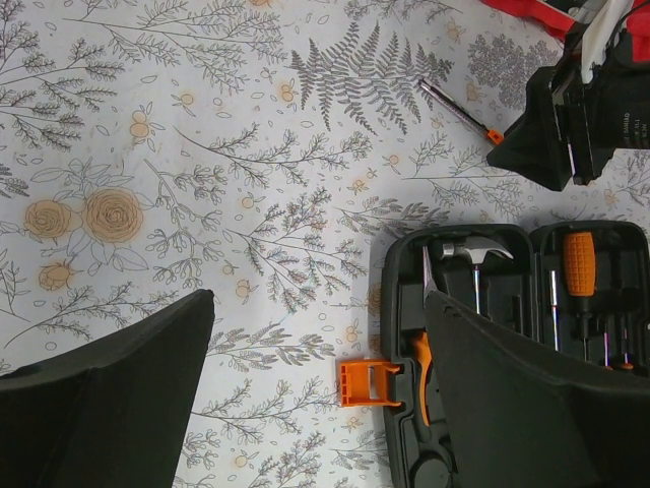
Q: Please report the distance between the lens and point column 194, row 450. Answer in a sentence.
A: The picture puts point column 194, row 450 at a depth of 29.5 cm.
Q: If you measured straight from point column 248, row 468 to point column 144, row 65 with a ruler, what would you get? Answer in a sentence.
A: From point column 248, row 468 to point column 144, row 65 it is 31.6 cm.
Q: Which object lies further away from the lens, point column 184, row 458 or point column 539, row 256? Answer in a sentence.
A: From the camera's viewpoint, the farther of point column 184, row 458 and point column 539, row 256 is point column 539, row 256.
